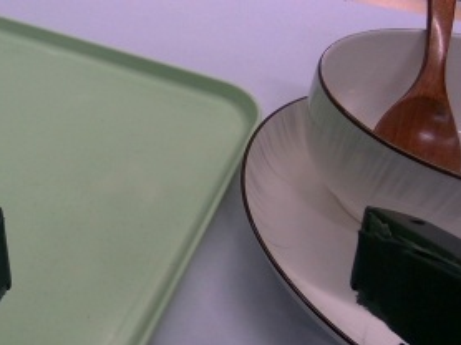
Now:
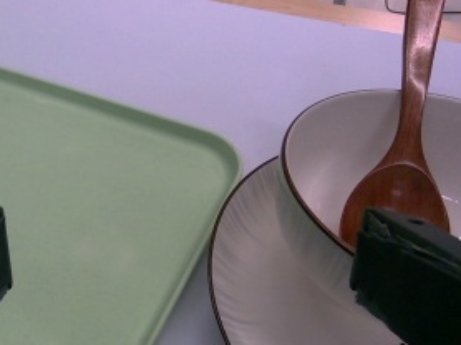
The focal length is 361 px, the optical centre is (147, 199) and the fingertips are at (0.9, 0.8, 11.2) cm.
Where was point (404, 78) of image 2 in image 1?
[429, 18]
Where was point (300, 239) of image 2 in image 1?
[340, 152]
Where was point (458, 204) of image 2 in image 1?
out of view
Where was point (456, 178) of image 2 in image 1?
out of view
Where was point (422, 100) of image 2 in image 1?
[447, 37]
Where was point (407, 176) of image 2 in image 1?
[429, 108]
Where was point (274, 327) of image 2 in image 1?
[307, 250]
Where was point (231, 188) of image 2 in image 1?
[252, 129]
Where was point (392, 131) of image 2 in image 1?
[417, 67]
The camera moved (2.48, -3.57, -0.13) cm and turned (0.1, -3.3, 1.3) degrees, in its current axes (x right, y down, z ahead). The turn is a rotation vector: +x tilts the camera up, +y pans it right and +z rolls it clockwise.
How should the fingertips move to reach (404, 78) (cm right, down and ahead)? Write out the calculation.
Same point in image 1: (429, 18)
Lens distortion: small
Corrected for the turn = (429, 18) rotated by (-0.1, 3.3, -1.3) degrees = (459, 3)
Disparity in y = 3 - 78 = -75 px
Pixels from centre = 3 - 199 = -196 px
Depth = (focal length · move down - pixels from centre · move ahead) / disparity = (361 · (-3.57) - (-196) · (-0.13)) / (-75) = (-1288.77 - 25.48) / (-75) = -1314.25 / (-75) = 17.5 cm
Right of the camera = (x - centre x) · depth / focal length = (404 - 147) · 17.5 / 361 = 12.5 cm
Down from the camera = (y - centre y) · depth / focal length = (78 - 199) · 17.5 / 361 = -5.9 cm
From the fingertips = (right, down, depth) - fingertips = (12.5, -5.9, 17.5) - (0.9, 0.8, 11.2) = (11.6, -6.7, 6.3) cm
Between the fingers? no
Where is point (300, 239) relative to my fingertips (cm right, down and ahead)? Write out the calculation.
Same point in image 1: (340, 152)
Lens distortion: small
Corrected for the turn = (340, 152) rotated by (-0.1, 3.3, -1.3) degrees = (366, 146)
Disparity in y = 146 - 239 = -93 px
Pixels from centre = 146 - 199 = -53 px
Depth = (focal length · move down - pixels from centre · move ahead) / disparity = (361 · (-3.57) - (-53) · (-0.13)) / (-93) = (-1288.77 - 6.89) / (-93) = -1295.66 / (-93) = 13.9 cm
Right of the camera = (x - centre x) · depth / focal length = (300 - 147) · 13.9 / 361 = 5.9 cm
Down from the camera = (y - centre y) · depth / focal length = (239 - 199) · 13.9 / 361 = 1.5 cm
From the fingertips = (right, down, depth) - fingertips = (5.9, 1.5, 13.9) - (0.9, 0.8, 11.2) = (5.0, 0.7, 2.7) cm
Between the fingers? no
